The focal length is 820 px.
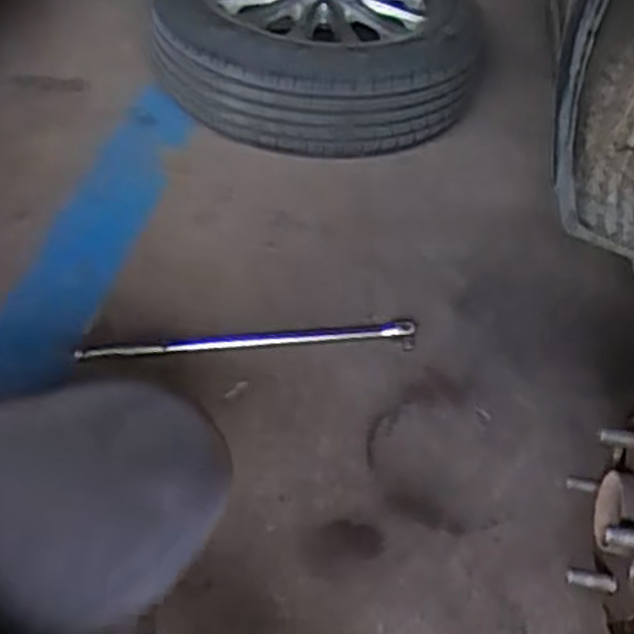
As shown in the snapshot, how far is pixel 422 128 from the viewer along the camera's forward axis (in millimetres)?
1400

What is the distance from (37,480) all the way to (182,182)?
888 mm

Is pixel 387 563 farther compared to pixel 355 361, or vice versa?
pixel 355 361

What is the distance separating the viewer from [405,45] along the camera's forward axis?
4.358 feet

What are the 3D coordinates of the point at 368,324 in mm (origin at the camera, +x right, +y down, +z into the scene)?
(70, 10, 1113)

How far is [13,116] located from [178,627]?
3.608 ft

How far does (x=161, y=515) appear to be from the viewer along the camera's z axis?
19.99 inches

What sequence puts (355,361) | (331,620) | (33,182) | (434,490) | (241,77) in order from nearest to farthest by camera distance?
1. (331,620)
2. (434,490)
3. (355,361)
4. (241,77)
5. (33,182)

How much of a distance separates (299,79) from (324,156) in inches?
5.30

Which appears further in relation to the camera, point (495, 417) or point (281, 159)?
point (281, 159)

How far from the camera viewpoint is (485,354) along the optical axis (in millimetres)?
1114

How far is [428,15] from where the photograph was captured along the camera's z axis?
1.439 m

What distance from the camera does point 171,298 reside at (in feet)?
3.609

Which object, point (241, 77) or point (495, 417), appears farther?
point (241, 77)

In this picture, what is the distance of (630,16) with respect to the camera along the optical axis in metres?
0.701

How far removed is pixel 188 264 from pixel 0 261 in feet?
0.922

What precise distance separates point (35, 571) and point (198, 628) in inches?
14.91

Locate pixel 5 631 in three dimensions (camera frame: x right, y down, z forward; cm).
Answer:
(-17.9, 18.1, 47.8)

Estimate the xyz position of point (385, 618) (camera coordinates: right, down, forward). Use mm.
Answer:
(68, 299, 812)

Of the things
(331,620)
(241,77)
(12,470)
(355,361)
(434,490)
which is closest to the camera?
(12,470)

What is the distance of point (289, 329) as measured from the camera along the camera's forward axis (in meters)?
1.086

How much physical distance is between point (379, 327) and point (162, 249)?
0.323 meters

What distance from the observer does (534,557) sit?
0.868 m
